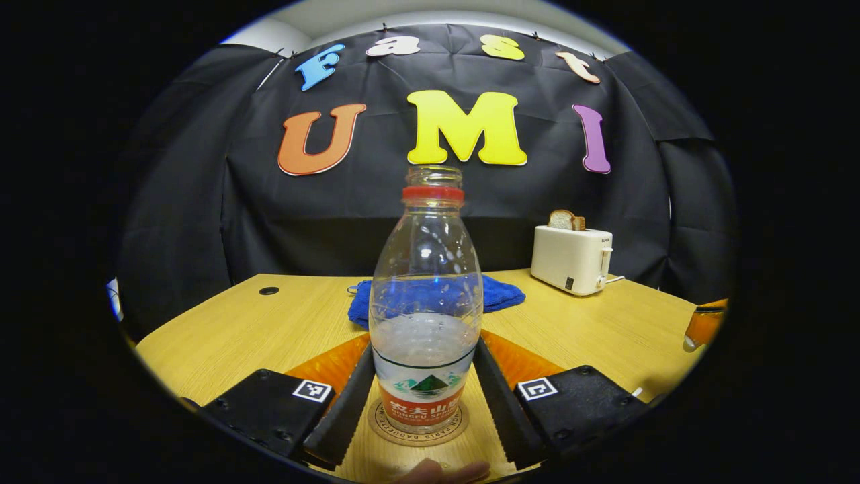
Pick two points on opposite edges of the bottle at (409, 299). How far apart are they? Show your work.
Real span ≈ 5.6 cm
Endpoints: (369, 299), (482, 299)
Span in the image = 482 - 369 = 113 px
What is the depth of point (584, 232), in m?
0.353
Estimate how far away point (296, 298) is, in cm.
38.0
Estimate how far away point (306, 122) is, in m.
0.488
